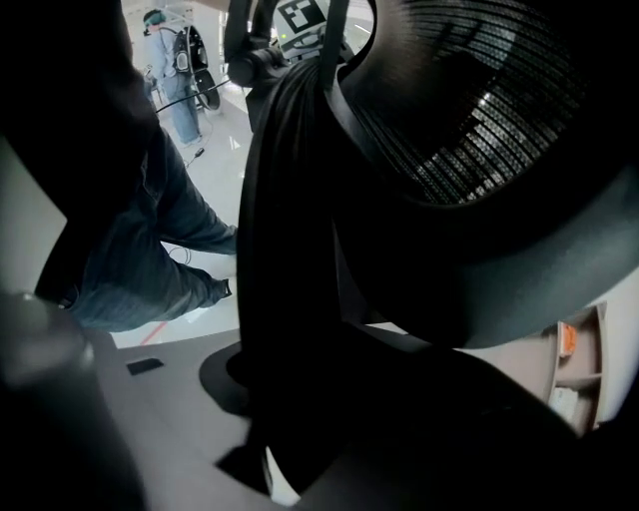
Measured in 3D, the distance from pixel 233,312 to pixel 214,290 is 22.7cm.
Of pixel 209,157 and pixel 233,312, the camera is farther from pixel 209,157.
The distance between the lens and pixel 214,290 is 75.9cm.
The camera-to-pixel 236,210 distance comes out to 102.6cm.
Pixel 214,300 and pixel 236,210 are 65.1cm apart.
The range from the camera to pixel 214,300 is 77.4cm.
